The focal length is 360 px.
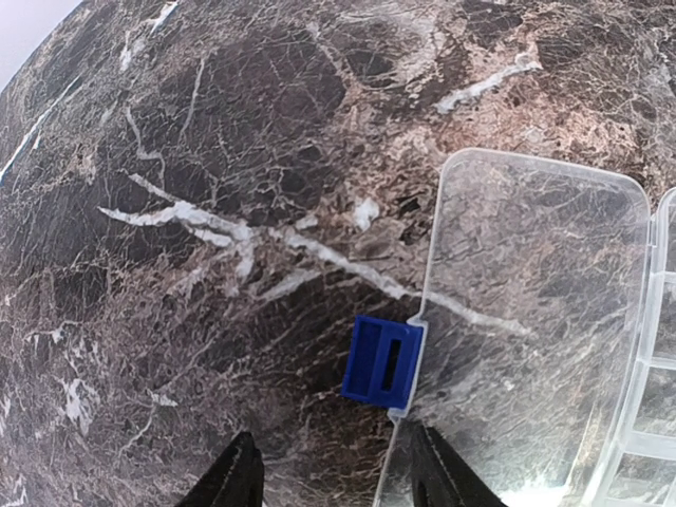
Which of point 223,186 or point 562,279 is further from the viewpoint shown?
point 223,186

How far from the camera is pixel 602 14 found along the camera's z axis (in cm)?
8.9

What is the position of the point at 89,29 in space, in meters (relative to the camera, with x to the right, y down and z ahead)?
(-0.143, -0.135, 0.154)

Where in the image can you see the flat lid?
(528, 306)

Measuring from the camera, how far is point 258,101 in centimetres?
11.9

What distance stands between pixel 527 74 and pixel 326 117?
6.9 cm

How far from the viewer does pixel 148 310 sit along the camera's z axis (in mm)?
125

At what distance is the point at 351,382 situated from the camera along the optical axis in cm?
10.2

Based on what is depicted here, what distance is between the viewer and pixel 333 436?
0.105 meters

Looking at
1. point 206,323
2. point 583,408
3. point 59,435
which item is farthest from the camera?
point 59,435

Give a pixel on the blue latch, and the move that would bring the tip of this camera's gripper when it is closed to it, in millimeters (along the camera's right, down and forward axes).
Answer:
[382,362], offset (13, -23, 7)

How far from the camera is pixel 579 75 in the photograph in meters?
0.092

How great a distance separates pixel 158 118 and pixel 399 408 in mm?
139

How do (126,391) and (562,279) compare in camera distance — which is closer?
(562,279)

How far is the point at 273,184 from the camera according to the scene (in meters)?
0.115

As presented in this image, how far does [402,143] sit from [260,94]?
5.4cm

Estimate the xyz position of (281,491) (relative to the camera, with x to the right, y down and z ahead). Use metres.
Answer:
(-0.017, 0.083, 0.107)

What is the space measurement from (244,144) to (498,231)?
0.087m

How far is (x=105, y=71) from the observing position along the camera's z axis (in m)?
0.144
